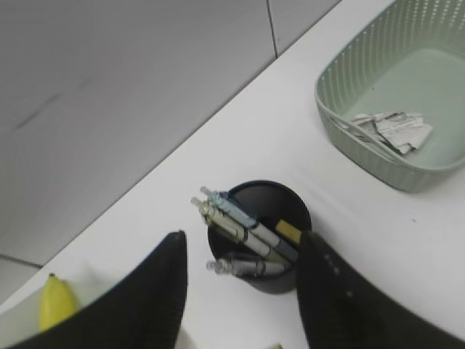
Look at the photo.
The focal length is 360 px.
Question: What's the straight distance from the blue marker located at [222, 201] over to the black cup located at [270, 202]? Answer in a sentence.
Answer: The 3D distance between the blue marker located at [222, 201] and the black cup located at [270, 202] comes to 46 millimetres.

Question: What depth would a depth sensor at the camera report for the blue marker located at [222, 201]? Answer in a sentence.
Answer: As far as I can tell, the blue marker located at [222, 201] is 284 millimetres from the camera.

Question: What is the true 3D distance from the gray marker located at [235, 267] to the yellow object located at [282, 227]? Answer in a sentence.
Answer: The segment joining the gray marker located at [235, 267] and the yellow object located at [282, 227] has a length of 74 millimetres.

